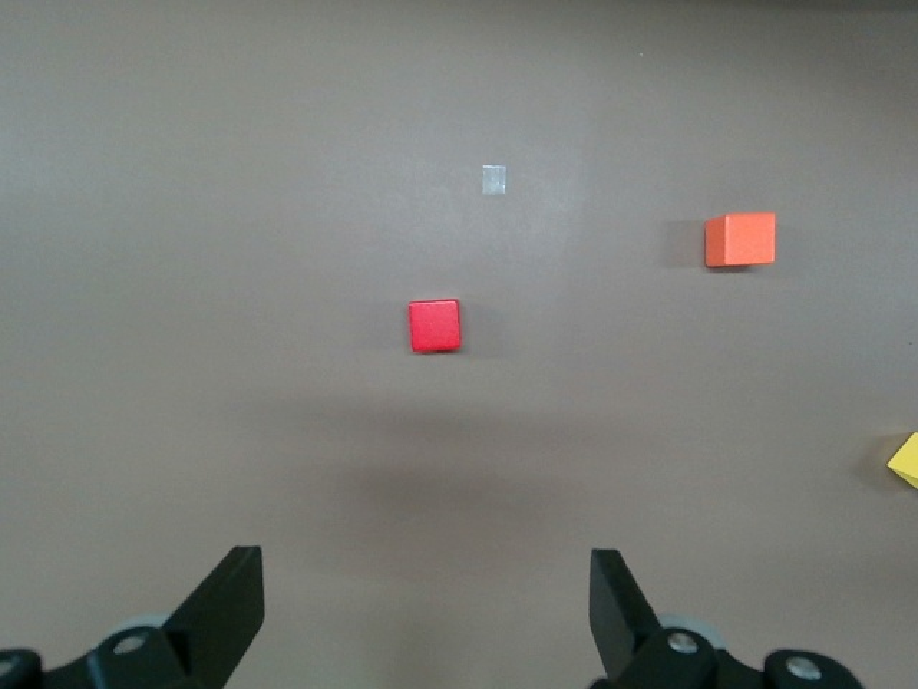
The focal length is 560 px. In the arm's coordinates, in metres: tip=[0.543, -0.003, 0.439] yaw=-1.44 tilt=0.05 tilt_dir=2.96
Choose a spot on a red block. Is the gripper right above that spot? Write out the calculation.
Red block: pixel (435, 326)
Where the gripper would land: (460, 351)
Gap right in the image ~ -0.024 m
Gap up in the image ~ 0.032 m
Image right, in the arm's axes = (cos(yaw), sin(yaw)) = (cos(-1.44), sin(-1.44)) = (0.130, -0.991)
Image up, in the arm's axes = (-sin(yaw), cos(yaw)) = (0.991, 0.130)
Move = gap right * image right + gap up * image up = -0.024 * (0.130, -0.991) + 0.032 * (0.991, 0.130) = (0.029, 0.028) m
Target = tip + move = (0.543, -0.003) + (0.029, 0.028) = (0.572, 0.025) m
Length of the move = sqrt(0.029**2 + 0.028**2) = 0.040 m
Lined up (within 0.02 m)? 0.040 >= 0.02, so no
